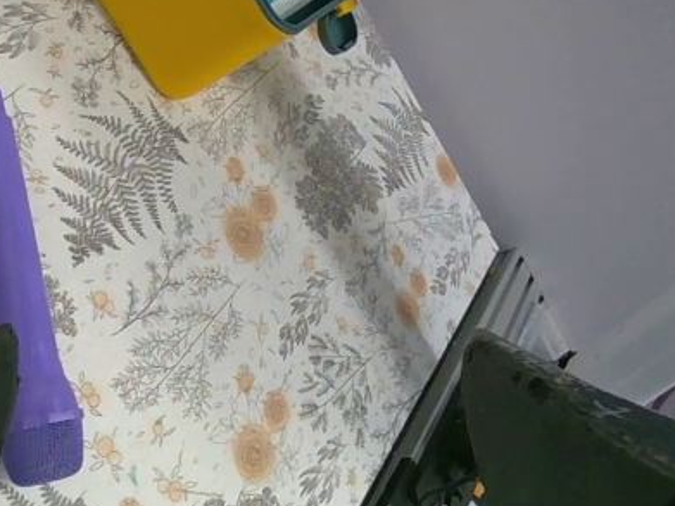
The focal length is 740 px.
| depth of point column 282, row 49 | 0.71 m |
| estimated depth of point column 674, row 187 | 0.86 m |
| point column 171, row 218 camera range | 0.54 m |
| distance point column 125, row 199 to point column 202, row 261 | 0.08 m |
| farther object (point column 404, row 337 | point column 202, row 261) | point column 404, row 337 |
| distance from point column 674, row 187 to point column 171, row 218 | 0.58 m |
